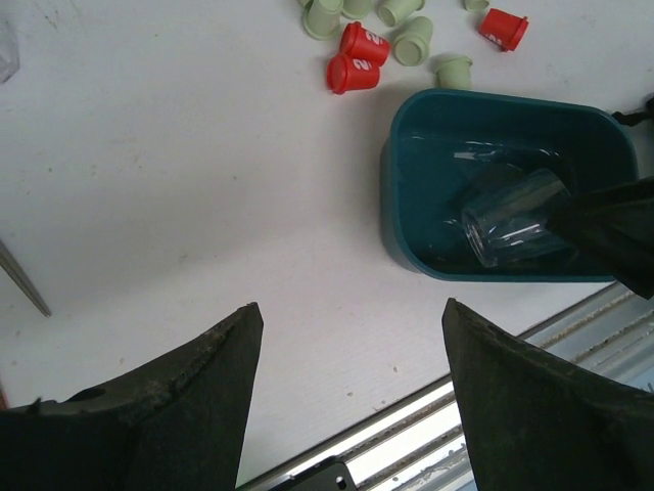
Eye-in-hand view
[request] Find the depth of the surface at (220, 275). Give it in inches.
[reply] I'd estimate 13.7 inches.
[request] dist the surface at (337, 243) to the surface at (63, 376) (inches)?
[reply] About 9.8 inches.
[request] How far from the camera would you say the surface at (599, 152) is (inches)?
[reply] Looks like 15.7 inches.
